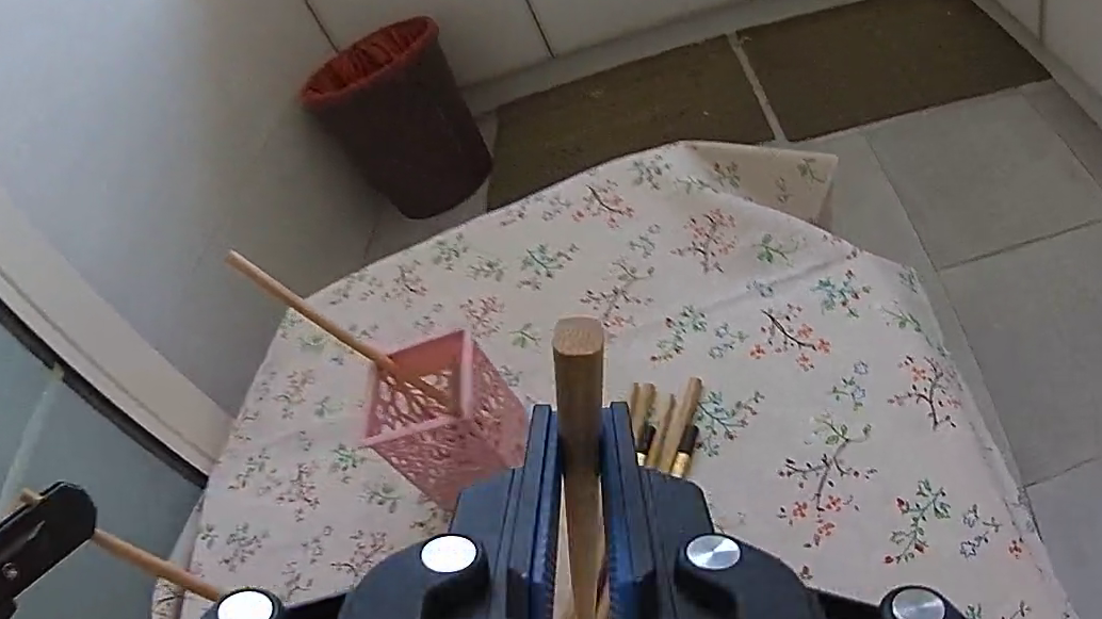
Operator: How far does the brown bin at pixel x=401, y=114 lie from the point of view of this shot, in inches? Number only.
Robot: 39.9
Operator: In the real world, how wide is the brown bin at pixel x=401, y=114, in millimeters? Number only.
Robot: 231
